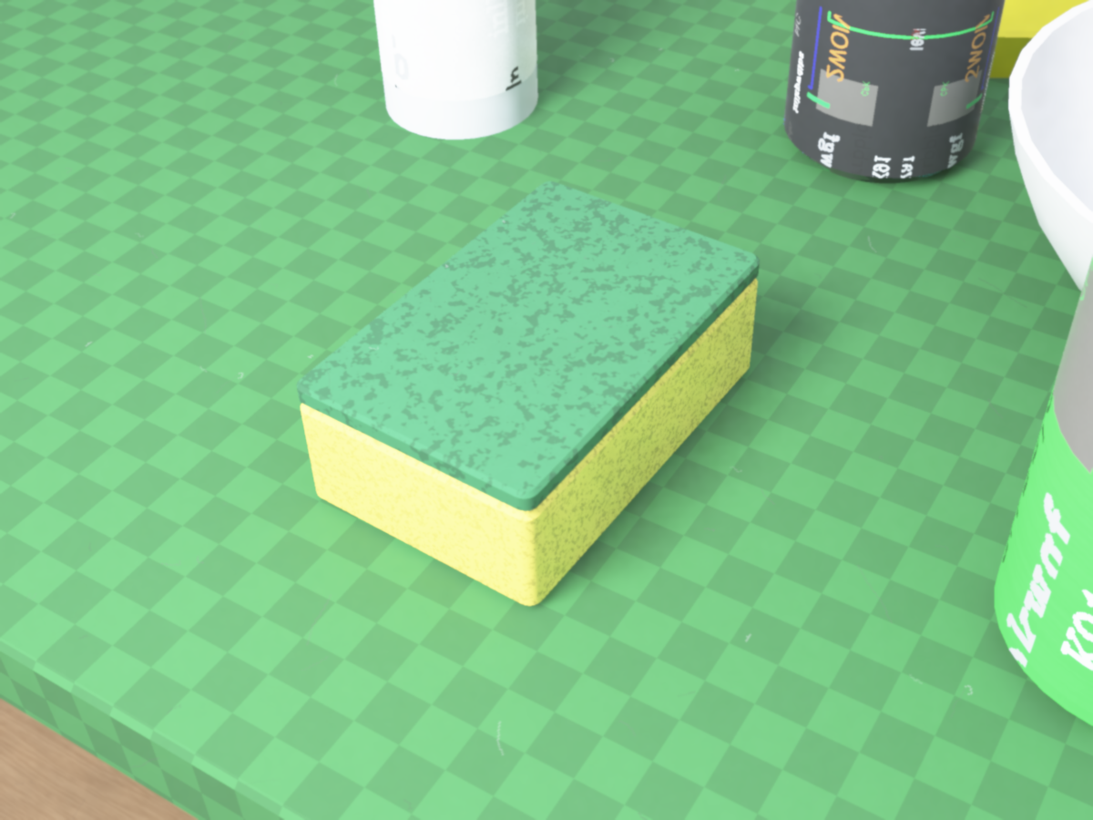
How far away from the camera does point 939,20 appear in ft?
1.35

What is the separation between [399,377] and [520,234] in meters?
0.07

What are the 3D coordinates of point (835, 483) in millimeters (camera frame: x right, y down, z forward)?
(74, 19, 354)

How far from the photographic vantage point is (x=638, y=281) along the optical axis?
35.5 cm

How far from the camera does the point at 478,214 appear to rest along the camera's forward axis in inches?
17.64

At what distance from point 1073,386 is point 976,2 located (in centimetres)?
19.2

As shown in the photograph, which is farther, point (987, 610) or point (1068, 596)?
point (987, 610)

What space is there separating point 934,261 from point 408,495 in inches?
7.58

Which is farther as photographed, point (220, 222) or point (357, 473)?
point (220, 222)

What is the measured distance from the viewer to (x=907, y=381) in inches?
15.05

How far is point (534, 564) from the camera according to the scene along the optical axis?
1.031 feet

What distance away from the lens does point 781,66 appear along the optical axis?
1.695 feet

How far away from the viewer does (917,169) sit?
1.463 feet

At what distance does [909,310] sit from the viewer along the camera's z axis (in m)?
0.41

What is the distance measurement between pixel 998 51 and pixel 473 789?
34.6 centimetres

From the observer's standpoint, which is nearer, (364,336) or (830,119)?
(364,336)

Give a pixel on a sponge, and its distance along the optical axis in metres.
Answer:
(531,385), 0.326 metres

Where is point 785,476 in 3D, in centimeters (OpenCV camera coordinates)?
(6.2, 1.7, 35.6)
